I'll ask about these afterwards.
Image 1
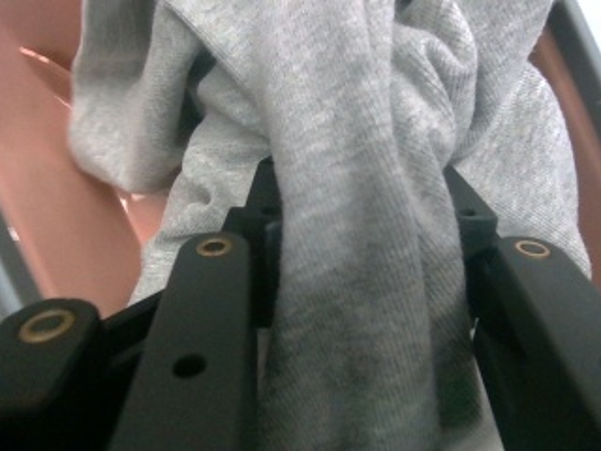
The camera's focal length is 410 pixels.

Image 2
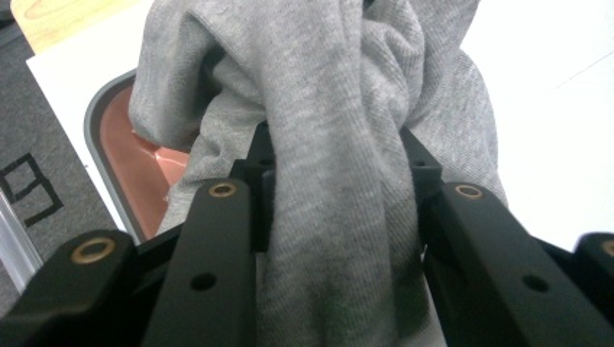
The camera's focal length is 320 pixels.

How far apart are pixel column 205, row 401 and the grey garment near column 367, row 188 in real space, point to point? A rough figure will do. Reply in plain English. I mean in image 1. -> Roughly 4 cm.
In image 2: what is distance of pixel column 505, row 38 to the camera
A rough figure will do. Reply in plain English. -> It's roughly 32 cm from the lens.
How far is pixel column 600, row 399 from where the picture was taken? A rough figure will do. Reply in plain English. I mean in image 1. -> 5 cm.
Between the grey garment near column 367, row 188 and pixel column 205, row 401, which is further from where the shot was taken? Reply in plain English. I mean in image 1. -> It's the grey garment near column 367, row 188.
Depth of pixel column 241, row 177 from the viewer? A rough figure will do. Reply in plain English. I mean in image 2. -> Roughly 9 cm from the viewpoint.
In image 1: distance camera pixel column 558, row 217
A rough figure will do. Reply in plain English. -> Around 10 cm.
